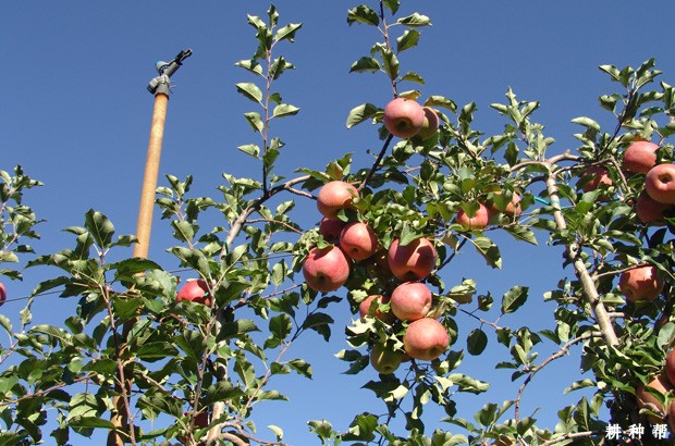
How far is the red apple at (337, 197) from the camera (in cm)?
300.4
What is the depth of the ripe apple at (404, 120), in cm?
292.8
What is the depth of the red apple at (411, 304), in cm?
279.1
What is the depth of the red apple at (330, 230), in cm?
311.9
